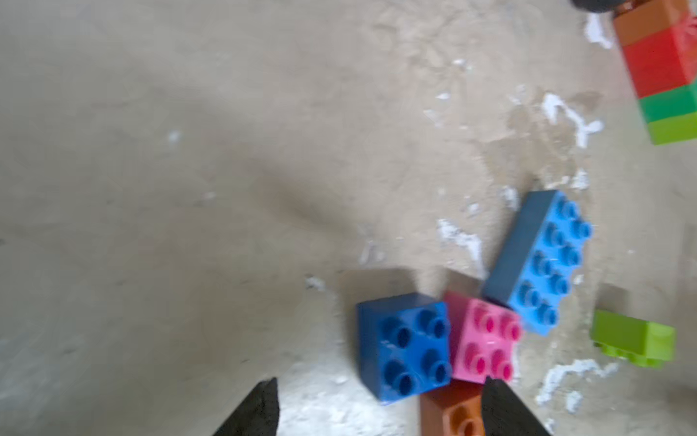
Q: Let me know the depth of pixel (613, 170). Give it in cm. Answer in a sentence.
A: Looking through the camera, pixel (613, 170) is about 20.9 centimetres away.
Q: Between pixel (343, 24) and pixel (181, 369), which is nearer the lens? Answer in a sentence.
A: For pixel (181, 369) versus pixel (343, 24), closer to the camera is pixel (181, 369).
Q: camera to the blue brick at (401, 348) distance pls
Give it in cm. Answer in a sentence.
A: The picture puts the blue brick at (401, 348) at a depth of 11.8 centimetres.
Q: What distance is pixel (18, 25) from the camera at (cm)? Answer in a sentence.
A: In this image, the depth of pixel (18, 25) is roughly 10.1 centimetres.
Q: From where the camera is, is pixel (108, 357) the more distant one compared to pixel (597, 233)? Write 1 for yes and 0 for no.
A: 0
